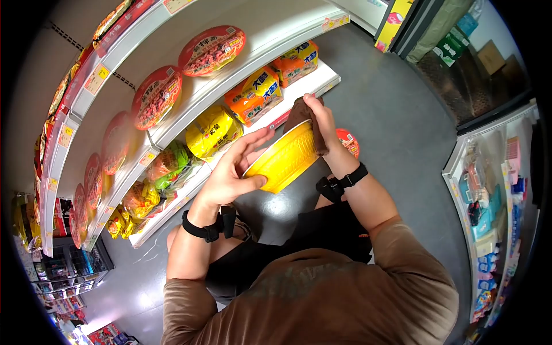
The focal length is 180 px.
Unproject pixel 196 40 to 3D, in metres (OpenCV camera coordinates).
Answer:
(-0.219, -0.349, 0.370)

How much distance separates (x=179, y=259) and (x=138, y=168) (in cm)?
30.5

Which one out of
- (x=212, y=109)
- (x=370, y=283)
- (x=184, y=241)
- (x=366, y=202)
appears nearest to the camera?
(x=370, y=283)

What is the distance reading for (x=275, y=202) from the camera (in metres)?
0.85

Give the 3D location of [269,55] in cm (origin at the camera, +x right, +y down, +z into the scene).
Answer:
(-1.3, -30.0, 42.1)

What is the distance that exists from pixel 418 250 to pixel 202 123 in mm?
751

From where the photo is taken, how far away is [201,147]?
0.62 metres

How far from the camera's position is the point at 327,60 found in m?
1.06

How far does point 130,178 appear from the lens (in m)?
0.40

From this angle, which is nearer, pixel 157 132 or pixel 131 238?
pixel 157 132

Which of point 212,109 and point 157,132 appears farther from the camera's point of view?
point 212,109

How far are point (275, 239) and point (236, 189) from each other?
66.4 cm

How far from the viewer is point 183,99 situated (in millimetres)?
407

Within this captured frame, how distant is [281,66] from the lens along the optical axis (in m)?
0.64

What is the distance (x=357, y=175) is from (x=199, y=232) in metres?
0.33

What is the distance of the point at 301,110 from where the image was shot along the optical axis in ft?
1.07

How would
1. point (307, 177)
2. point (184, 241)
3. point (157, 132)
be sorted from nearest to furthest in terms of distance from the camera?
point (184, 241), point (157, 132), point (307, 177)

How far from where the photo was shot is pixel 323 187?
36.8 cm

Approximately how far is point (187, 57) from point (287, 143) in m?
0.36

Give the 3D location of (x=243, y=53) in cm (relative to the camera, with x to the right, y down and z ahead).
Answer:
(-8.4, -30.3, 41.2)

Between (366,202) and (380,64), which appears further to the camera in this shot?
(380,64)

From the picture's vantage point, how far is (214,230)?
304mm

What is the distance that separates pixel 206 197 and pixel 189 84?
32.5cm
